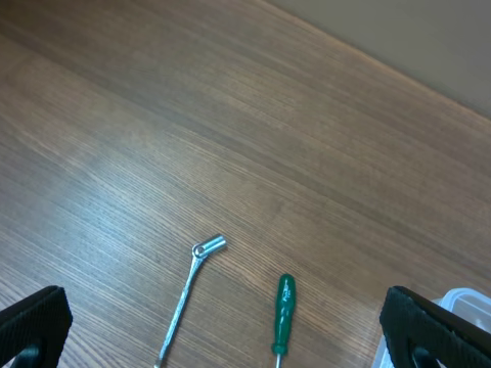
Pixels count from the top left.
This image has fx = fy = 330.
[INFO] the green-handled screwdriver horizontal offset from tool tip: 5.8 cm right
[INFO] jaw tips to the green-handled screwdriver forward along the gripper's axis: 17.7 cm
